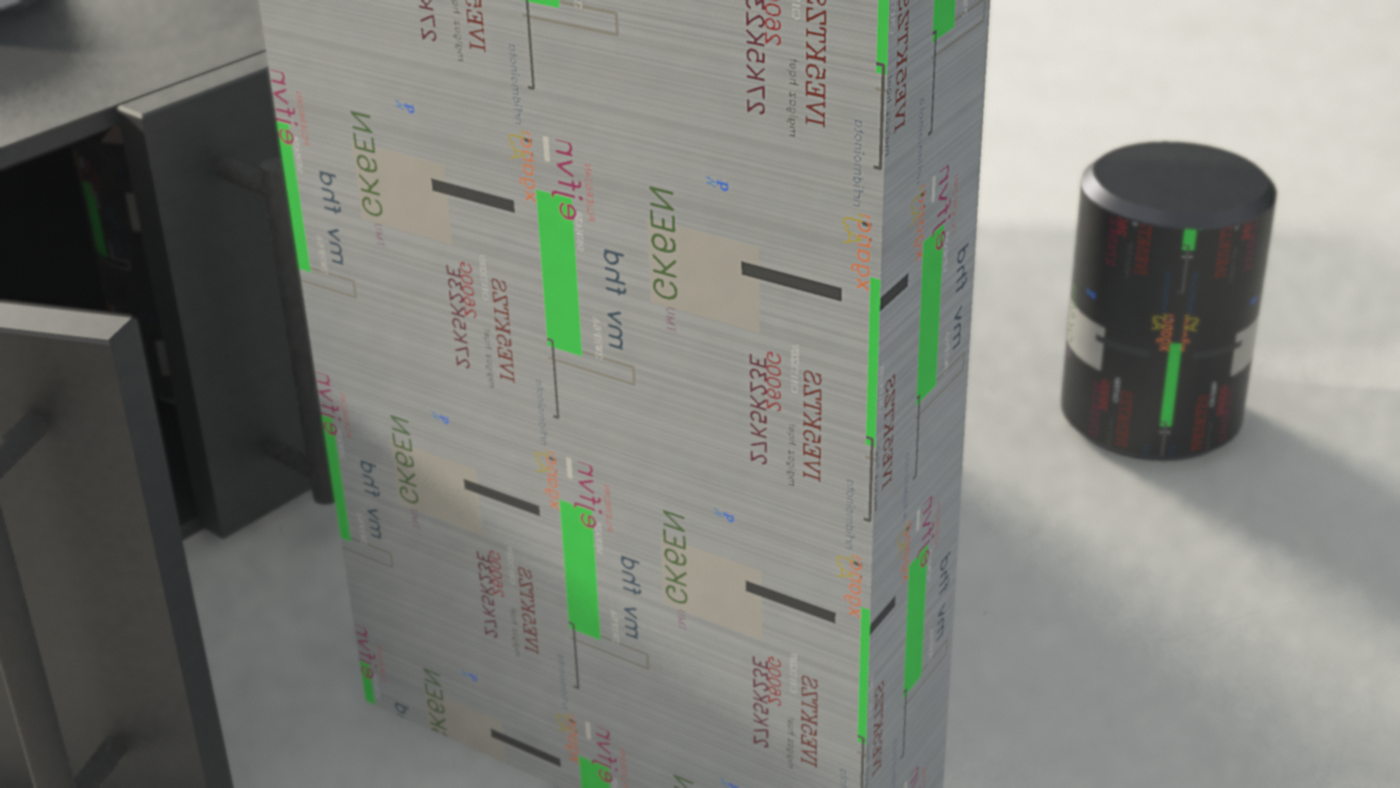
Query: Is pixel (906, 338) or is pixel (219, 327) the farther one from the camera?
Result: Pixel (219, 327)
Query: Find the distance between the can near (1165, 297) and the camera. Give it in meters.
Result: 0.701 m
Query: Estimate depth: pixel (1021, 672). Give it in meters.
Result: 0.635 m
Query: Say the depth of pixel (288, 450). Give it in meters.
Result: 0.703 m
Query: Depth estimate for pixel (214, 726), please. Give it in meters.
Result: 0.570 m
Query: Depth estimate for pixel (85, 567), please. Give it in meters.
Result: 0.533 m
